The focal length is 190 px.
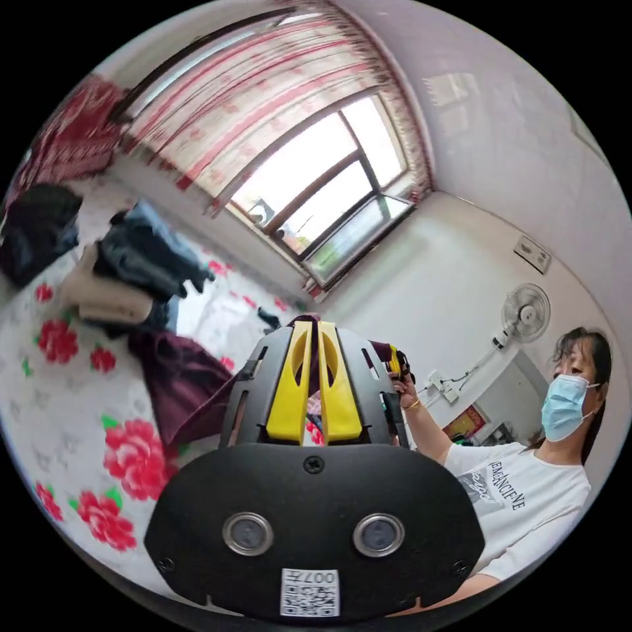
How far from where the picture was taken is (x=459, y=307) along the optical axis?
168.5 centimetres

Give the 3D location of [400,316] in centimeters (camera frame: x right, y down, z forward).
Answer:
(96.7, -4.3, 203.4)

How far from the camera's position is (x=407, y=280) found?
2.12 metres

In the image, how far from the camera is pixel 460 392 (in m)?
1.43

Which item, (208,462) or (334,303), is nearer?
(208,462)

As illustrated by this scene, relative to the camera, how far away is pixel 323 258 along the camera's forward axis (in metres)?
2.60

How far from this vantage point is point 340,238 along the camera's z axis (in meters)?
2.52

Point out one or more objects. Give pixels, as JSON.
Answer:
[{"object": "floral bed", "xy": [60, 401]}, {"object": "window", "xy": [316, 197]}]

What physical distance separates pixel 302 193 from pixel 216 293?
172.4 centimetres

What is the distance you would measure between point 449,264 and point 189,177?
3.05 m

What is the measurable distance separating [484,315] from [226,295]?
8.292ft

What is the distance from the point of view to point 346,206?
7.925 feet

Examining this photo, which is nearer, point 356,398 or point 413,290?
point 356,398

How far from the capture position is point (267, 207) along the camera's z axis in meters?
2.05

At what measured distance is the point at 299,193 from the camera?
6.728 ft

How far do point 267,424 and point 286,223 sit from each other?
2.60 meters

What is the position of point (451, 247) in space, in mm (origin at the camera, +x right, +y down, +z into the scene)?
(1742, -956, 1927)

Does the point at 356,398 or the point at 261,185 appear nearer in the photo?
the point at 356,398
